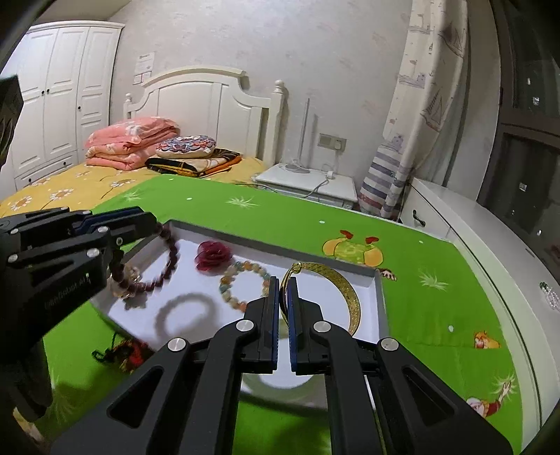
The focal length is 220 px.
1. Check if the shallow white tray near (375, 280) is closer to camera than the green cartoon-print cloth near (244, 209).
Yes
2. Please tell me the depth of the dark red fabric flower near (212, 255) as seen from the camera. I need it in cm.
24.8 cm
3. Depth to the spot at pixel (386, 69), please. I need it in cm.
95.0 cm
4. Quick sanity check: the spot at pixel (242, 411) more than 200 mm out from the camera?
No
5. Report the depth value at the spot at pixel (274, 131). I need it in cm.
128.8 cm
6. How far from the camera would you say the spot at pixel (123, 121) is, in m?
1.290 m
